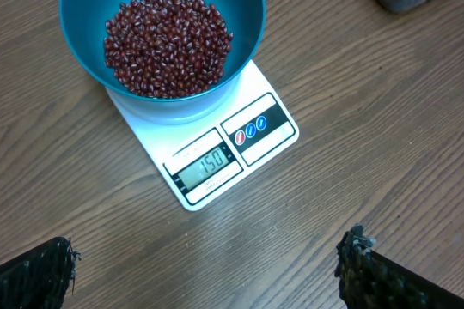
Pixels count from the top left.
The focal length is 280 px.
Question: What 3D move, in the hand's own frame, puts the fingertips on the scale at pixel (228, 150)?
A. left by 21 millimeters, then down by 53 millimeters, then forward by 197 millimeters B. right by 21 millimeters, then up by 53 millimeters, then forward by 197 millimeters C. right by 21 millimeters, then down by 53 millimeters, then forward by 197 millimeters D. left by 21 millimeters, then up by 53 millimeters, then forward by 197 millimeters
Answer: C

